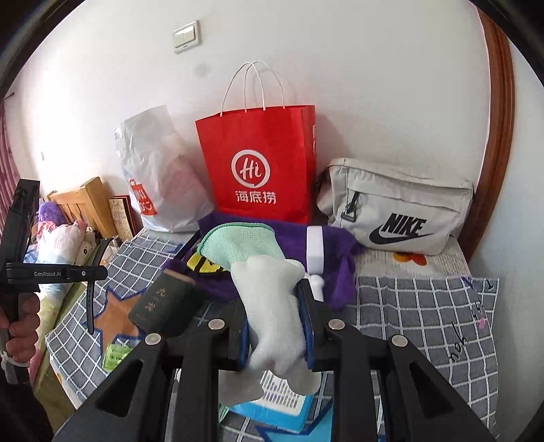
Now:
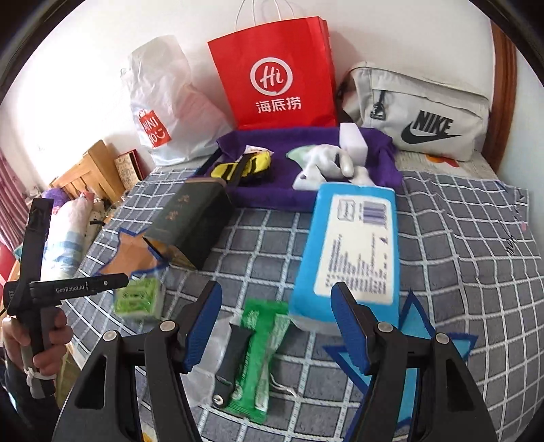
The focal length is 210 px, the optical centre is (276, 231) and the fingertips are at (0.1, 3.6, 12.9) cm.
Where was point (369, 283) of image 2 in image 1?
[284, 399]
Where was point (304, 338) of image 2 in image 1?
[241, 419]
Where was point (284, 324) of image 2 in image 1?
[225, 410]
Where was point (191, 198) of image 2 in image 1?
[166, 293]
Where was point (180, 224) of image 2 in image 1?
[156, 317]
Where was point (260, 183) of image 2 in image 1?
[228, 277]
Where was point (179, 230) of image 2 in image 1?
[155, 322]
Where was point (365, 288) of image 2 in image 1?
[280, 402]
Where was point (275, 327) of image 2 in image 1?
[220, 409]
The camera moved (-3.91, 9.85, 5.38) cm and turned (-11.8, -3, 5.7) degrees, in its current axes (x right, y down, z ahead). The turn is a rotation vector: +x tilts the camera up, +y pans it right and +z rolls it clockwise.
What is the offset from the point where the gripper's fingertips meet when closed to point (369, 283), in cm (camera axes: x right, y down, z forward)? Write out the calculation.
In image 1: (284, 399)
Lens distortion: significant, but it mostly cancels in the depth
Without the rotation = (284, 399) rotated by (11.8, 3, -5.7) degrees = (306, 336)
Parallax in x = 306 − 369 = -63 px
Pixels from centre = 306 − 276 = 30 px
Depth = (focal length × move right − pixels from centre × move ahead) / parallax = (210 × (-3.91) − 30 × 5.38) / (-63) = (-821.1 − 161.4) / (-63) = -982.5 / (-63) = 15.6 cm
Right of the camera ≈ 7.6 cm
Down from the camera ≈ 4.3 cm
Offset = (right, down, depth) − fingertips = (7.6, 4.3, 15.6) − (0.1, 3.6, 12.9) = (7.5, 0.7, 2.7) cm
Is that point where the fingertips would close? no
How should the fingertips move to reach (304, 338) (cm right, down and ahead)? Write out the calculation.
In image 1: (241, 419)
Lens distortion: too large to triangulate
Estimated depth ≈ 18.4 cm
Right of the camera ≈ 2.7 cm
Down from the camera ≈ 10.4 cm
Offset = (right, down, depth) − fingertips = (2.7, 10.4, 18.4) − (0.1, 3.6, 12.9) = (2.6, 6.8, 5.5) cm
Is that point where the fingertips would close? no
